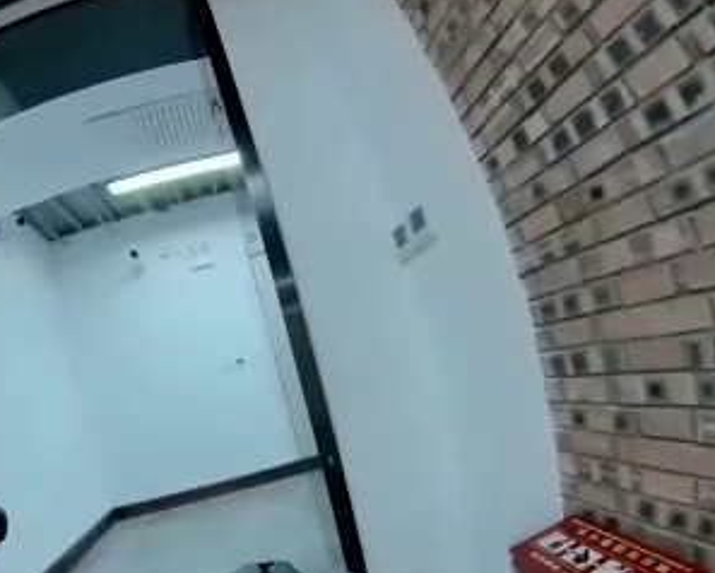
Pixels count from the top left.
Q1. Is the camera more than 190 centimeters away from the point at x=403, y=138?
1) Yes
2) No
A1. 2

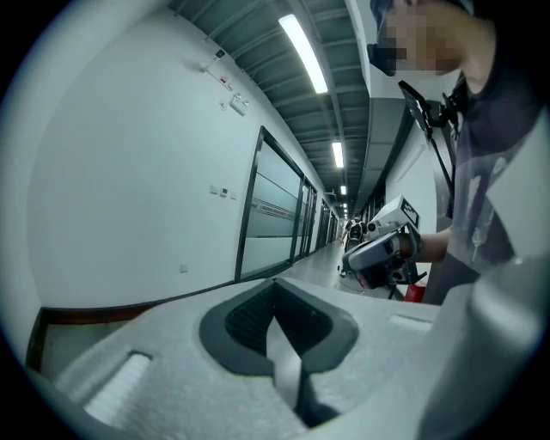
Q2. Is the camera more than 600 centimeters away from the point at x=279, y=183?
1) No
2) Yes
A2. 1

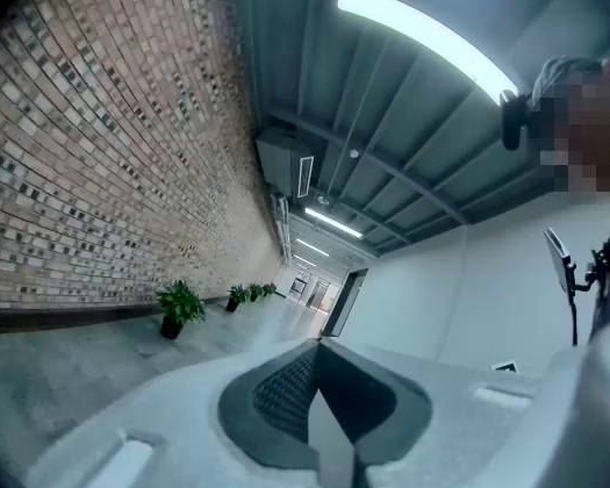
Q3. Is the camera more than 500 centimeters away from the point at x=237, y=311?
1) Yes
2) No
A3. 2

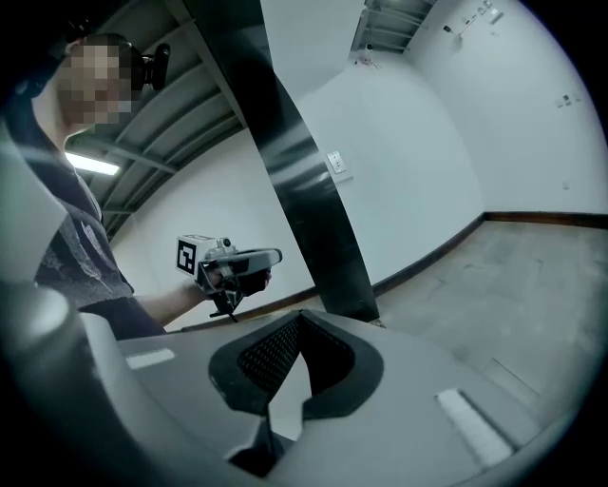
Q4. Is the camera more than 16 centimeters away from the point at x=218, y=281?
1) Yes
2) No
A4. 1

